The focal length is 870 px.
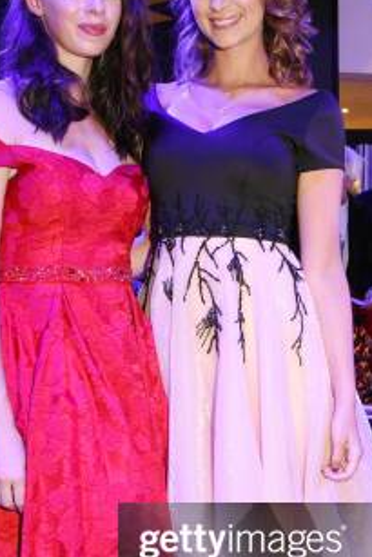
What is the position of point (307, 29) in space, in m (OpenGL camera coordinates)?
(0.23, 0.47, -1.72)

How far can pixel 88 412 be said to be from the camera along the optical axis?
1.40 meters

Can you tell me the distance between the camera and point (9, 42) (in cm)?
156

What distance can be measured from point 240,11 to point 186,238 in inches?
16.6

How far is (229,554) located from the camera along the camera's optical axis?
1.55m

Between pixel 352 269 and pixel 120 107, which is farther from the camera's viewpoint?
pixel 352 269

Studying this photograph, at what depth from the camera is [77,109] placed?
150cm

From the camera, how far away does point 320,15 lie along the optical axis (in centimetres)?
632

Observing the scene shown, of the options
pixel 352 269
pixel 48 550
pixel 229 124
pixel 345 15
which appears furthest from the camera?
pixel 345 15

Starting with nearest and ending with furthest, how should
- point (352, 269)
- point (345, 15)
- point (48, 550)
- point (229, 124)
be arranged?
point (48, 550), point (229, 124), point (352, 269), point (345, 15)

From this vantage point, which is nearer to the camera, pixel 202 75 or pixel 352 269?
pixel 202 75

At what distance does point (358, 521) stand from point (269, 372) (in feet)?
1.27

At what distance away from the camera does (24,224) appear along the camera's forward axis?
4.70 ft

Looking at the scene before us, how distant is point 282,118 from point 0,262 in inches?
22.2

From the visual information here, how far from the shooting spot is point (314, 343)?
1.61 meters

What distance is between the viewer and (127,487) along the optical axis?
1.43 metres

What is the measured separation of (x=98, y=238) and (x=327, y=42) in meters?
5.22

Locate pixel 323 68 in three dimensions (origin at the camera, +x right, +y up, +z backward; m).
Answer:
(0.97, 1.47, -6.27)

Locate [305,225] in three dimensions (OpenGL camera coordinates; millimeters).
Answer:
(221, 96, -1615)

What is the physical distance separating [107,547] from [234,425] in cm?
31

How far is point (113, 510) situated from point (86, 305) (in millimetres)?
345

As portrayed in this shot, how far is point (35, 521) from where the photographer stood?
1.35 metres

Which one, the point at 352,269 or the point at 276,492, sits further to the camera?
the point at 352,269
